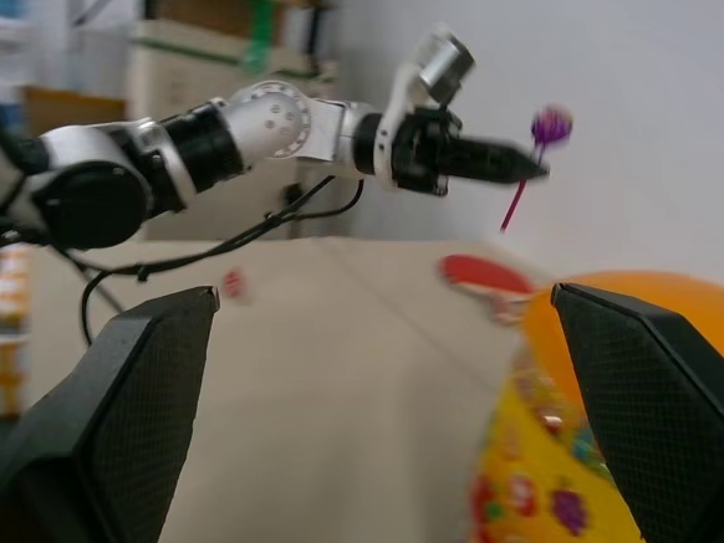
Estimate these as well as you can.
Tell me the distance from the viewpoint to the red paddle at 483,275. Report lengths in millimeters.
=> 754 millimeters.
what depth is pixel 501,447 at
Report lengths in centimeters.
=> 22.4 centimeters.
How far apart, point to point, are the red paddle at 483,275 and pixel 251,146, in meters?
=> 0.487 meters.
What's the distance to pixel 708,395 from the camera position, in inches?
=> 2.4 inches.
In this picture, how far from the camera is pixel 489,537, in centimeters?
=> 22.7 centimeters.
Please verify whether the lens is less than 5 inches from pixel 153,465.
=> Yes.
